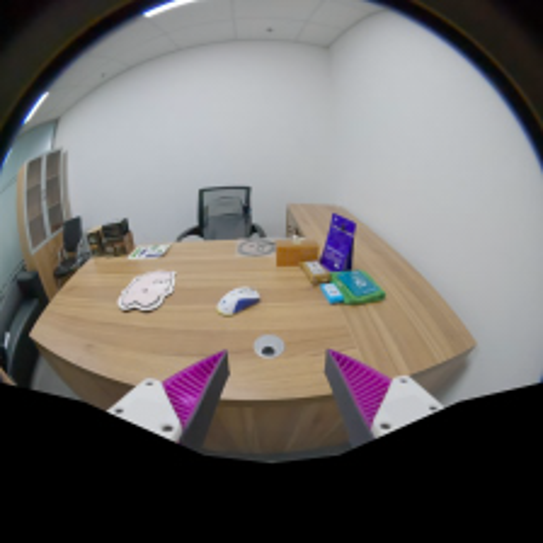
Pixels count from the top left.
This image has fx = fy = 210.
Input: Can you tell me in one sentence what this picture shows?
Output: A fisheye view of an office shows a two-jawed gripper in front of a wooden desk with a computer mouse, a purple package and other small items on it, and a black chair behind it.
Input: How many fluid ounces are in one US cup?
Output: There are 8 US fluid ounces in one US cup.
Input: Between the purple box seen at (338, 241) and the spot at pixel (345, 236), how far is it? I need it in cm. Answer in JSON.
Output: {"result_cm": 3.5}
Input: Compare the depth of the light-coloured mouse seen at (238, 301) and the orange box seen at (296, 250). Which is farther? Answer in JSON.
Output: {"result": "orange box"}
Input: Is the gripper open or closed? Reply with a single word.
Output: Open
